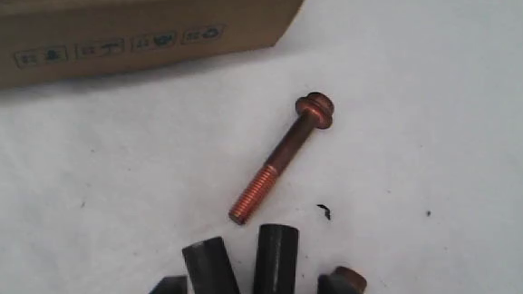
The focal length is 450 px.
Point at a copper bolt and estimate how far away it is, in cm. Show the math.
Pixel: (284, 160)
Endpoints: (231, 208), (327, 97)
Size in the image = √((327 - 231)² + (208 - 97)²) = 147 px
Physical size ≈ 7.2 cm
Distance = focal length · physical size / size in the image = 450 · 7.2 / 147 = 22.0 cm
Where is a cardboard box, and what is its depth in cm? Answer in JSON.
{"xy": [121, 32], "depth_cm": 17.3}
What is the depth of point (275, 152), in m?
0.206
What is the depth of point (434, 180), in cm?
24.1
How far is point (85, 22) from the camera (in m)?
0.159
